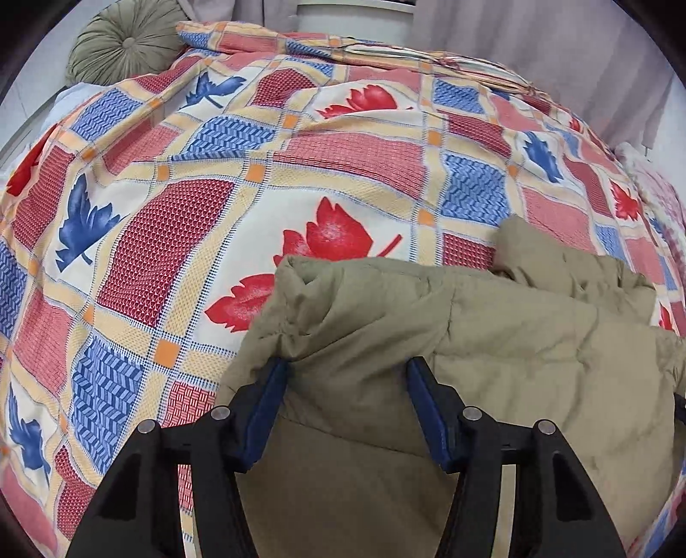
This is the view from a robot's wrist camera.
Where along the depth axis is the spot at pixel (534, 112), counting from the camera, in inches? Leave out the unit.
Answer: 14.6
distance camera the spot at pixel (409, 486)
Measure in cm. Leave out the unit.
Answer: 10.0
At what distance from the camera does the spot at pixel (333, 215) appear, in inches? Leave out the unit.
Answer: 8.6
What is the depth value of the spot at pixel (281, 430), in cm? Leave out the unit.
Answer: 11.6
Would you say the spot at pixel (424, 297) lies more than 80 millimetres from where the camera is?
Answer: Yep.
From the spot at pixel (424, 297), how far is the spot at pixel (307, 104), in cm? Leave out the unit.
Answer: 28.5
